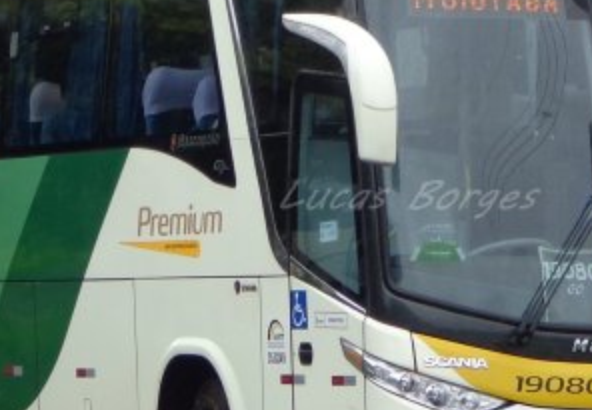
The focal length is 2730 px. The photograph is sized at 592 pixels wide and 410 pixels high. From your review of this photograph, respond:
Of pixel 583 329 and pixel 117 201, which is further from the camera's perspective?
pixel 117 201

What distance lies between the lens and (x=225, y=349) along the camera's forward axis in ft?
46.6

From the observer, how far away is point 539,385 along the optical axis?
12813 millimetres

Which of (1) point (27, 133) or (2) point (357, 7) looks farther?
(1) point (27, 133)

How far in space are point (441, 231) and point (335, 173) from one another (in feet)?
2.14

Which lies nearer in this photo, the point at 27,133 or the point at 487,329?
the point at 487,329

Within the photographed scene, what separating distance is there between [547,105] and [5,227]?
452 centimetres

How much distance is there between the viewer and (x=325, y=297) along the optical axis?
13.3 m

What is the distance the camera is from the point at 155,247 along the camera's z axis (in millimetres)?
14920

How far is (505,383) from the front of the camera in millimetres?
12796

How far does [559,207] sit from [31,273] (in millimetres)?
4326

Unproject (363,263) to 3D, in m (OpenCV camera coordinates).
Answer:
(0.32, 0.28, 13.06)

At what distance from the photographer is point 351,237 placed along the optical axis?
518 inches

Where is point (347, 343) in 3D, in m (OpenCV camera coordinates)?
(0.25, 0.66, 13.13)

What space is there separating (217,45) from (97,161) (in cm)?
157

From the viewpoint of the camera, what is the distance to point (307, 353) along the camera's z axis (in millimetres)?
13444

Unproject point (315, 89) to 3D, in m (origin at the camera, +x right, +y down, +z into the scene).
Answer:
(0.09, -0.57, 13.41)

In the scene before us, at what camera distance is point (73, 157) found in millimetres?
15838

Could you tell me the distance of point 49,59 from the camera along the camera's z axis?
53.4 ft

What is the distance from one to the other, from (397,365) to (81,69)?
3.80 meters

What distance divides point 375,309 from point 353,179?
659 millimetres
